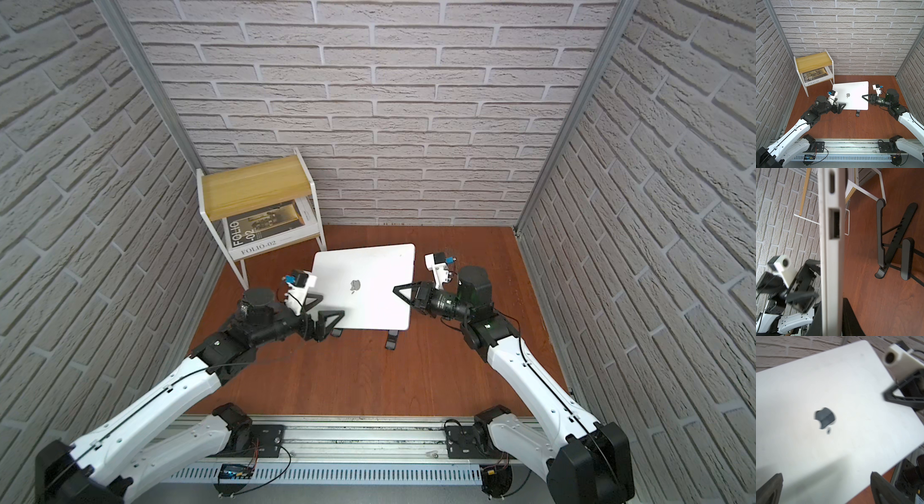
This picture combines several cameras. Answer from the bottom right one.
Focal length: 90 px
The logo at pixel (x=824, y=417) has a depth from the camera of 6 inches.
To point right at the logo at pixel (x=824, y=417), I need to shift 0 inches left and 1 inch up.
